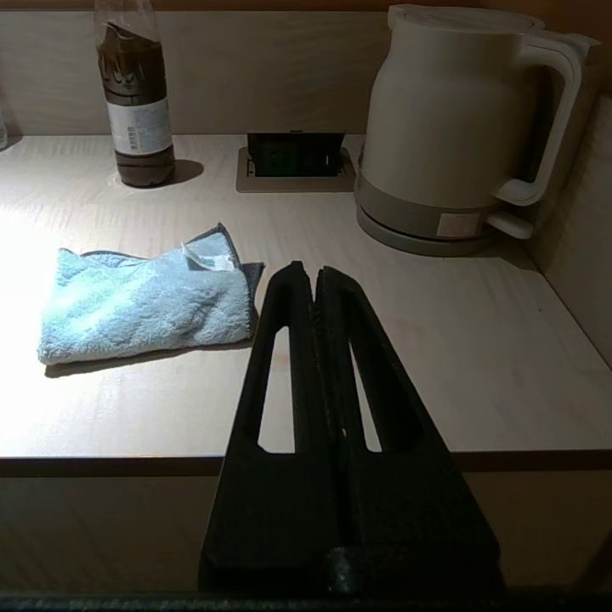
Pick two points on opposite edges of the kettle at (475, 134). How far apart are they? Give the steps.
Actual span ≈ 16.8 cm
Edges: (369, 114), (572, 154)
Apparent span = √((572 − 369)² + (154 − 114)²) = 207 px
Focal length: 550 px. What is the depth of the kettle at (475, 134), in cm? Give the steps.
Depth = focal length × actual span / apparent span = 550 × 16.8 / 207 = 44.6 cm
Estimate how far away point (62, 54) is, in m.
0.669
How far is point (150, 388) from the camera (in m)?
0.375
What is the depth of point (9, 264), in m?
0.490
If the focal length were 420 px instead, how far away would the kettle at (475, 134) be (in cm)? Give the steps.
Depth = focal length × actual span / apparent span = 420 × 16.8 / 207 = 34.1 cm
